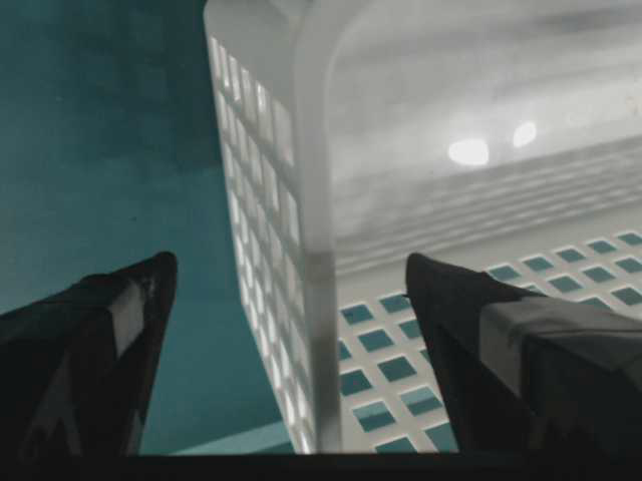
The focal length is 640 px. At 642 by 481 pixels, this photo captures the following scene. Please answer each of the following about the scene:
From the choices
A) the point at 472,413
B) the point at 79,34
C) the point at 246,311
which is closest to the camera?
the point at 472,413

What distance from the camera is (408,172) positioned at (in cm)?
24.4

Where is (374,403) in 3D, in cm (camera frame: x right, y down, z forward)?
(2.0, 5.2, 19.9)

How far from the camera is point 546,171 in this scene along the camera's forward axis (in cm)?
26.8

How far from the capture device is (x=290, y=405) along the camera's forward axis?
0.17 meters

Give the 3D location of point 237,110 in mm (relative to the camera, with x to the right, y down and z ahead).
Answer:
(-20, -35, 176)

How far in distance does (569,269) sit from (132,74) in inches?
7.08

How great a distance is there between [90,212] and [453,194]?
13.8 centimetres

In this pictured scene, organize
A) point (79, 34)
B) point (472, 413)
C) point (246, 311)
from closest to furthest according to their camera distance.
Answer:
point (472, 413), point (79, 34), point (246, 311)

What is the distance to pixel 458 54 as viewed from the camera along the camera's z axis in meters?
0.23

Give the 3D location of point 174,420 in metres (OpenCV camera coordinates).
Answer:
(-0.054, 0.074, 0.255)

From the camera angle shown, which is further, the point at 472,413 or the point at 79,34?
the point at 79,34

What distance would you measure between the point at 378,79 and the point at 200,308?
0.11 metres

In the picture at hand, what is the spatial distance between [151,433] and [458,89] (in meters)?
0.18

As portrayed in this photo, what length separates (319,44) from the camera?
0.314ft

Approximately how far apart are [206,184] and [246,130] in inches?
2.22

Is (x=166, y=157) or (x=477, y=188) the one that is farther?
(x=477, y=188)

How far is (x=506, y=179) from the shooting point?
0.860ft

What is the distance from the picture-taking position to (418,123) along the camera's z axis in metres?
0.24

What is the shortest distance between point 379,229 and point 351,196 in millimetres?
20

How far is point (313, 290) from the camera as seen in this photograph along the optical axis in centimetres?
11.6

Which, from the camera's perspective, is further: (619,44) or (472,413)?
(619,44)

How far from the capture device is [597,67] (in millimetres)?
256
